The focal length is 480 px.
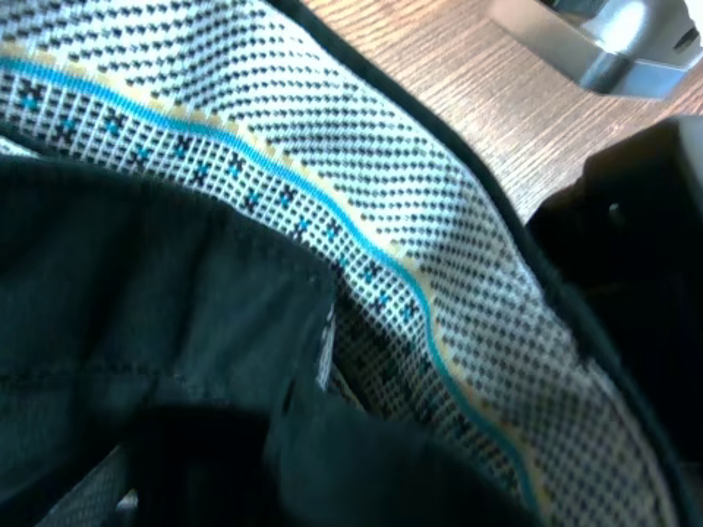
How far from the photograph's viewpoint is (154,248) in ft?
0.430

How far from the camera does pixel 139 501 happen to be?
0.083 meters

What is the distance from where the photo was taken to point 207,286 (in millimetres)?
133

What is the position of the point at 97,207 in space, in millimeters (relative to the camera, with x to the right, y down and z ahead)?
(-70, -16, 127)

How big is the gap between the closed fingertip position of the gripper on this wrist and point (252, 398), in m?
0.038

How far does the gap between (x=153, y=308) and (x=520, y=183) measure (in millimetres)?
149

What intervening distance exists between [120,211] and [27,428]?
0.198ft

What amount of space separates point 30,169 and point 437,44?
0.160m

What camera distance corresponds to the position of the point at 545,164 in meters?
0.205

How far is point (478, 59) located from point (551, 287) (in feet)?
0.514

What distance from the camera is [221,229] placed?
5.29 inches

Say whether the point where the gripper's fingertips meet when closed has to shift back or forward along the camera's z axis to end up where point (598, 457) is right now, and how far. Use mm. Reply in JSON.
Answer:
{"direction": "back", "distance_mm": 27}

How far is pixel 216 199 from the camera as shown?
5.27 inches

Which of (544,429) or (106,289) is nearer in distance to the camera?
(544,429)

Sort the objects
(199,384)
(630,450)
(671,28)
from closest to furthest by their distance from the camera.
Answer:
(630,450), (671,28), (199,384)

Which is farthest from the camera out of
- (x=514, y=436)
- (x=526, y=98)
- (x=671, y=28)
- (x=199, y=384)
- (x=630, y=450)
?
(x=526, y=98)

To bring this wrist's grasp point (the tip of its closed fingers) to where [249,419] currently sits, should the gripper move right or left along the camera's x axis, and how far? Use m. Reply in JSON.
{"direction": "left", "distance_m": 0.021}

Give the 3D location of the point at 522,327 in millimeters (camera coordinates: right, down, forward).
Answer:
(30, 11, 86)

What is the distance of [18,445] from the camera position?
0.113m

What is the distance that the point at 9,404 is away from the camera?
0.379ft

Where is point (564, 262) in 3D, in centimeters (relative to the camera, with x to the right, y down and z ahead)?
(4.0, 0.0, 9.1)

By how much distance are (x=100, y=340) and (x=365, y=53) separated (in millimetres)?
142

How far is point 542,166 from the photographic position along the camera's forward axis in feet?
0.670

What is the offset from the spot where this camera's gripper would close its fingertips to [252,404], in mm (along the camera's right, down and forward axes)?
(-21, 4, 31)

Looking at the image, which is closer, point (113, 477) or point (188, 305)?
point (113, 477)

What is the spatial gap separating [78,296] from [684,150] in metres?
0.136
